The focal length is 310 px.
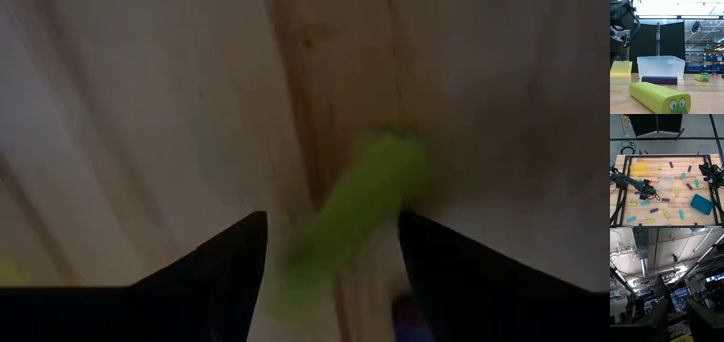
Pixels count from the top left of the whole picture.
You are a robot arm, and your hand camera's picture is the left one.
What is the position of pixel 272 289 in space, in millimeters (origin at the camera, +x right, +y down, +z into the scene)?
(-15, 52, 138)

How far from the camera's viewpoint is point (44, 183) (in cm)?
14.0

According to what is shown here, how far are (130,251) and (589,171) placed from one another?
182mm

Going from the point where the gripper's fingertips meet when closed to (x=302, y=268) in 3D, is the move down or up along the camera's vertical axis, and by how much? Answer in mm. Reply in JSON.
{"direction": "down", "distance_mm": 20}

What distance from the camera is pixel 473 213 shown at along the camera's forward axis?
0.340 ft

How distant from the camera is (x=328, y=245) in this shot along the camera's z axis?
0.12m

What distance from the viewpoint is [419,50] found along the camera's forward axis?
0.283 feet

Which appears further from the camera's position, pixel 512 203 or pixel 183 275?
pixel 512 203

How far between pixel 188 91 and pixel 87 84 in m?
0.04

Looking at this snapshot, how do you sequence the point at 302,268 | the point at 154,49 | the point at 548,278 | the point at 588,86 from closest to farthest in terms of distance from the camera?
the point at 548,278
the point at 588,86
the point at 154,49
the point at 302,268

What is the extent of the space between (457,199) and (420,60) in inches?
1.85

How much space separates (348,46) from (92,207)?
13.2 centimetres

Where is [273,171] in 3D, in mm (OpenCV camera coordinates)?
(-12, -1, 112)

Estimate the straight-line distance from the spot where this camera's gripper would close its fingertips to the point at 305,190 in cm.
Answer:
1.7

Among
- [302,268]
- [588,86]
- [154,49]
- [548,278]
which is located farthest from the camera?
[302,268]

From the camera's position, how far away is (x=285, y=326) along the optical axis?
0.15m

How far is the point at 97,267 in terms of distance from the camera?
0.16 metres

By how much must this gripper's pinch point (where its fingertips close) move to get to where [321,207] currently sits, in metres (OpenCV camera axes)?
(-0.005, -0.007, 0.005)

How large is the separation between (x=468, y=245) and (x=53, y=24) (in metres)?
0.15

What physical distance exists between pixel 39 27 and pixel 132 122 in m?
0.04

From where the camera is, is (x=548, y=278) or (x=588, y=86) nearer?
(x=548, y=278)

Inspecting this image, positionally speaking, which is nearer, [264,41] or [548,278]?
[548,278]

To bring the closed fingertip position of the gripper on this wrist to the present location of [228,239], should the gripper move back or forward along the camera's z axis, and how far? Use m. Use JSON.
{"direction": "back", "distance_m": 0.028}

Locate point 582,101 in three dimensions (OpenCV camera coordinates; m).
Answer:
(0.075, -0.020, 0.084)

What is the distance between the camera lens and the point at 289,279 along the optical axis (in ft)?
0.44

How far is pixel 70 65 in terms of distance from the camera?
111mm

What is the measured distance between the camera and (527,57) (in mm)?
82
